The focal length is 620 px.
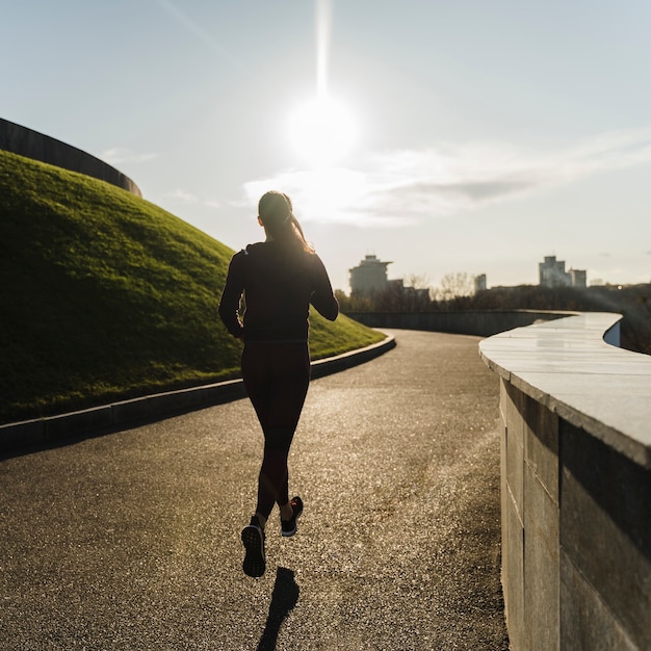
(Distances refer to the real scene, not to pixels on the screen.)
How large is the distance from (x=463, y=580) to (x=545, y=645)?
4.86 ft

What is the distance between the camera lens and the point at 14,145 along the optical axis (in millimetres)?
20750

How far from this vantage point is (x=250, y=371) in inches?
149

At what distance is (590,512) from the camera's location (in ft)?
5.26

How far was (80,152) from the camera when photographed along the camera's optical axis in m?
23.3

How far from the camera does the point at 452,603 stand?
3293 mm

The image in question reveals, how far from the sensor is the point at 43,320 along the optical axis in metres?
11.6

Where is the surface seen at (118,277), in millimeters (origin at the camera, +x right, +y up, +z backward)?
(-5010, 1168, -15008)

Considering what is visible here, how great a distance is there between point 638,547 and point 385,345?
1950 cm

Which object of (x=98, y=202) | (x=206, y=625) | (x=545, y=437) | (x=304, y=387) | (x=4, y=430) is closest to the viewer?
(x=545, y=437)

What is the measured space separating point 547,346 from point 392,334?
84.7 ft

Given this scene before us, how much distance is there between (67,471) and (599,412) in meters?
5.81

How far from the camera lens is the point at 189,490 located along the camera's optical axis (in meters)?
5.36

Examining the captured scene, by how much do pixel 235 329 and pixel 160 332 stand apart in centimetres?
991

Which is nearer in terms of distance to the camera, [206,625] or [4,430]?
[206,625]

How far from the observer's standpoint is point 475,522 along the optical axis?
450cm

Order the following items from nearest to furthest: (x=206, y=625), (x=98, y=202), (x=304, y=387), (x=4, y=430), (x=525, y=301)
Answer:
(x=206, y=625)
(x=304, y=387)
(x=4, y=430)
(x=98, y=202)
(x=525, y=301)

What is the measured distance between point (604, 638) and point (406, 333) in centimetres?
3070

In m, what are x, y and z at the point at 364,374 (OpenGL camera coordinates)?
(0.87, -1.11, -13.92)

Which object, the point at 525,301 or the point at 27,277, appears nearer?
the point at 27,277

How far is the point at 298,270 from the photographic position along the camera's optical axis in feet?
12.8

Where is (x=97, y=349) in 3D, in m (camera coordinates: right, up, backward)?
(-4.19, -0.45, -11.41)

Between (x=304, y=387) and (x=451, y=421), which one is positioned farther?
(x=451, y=421)
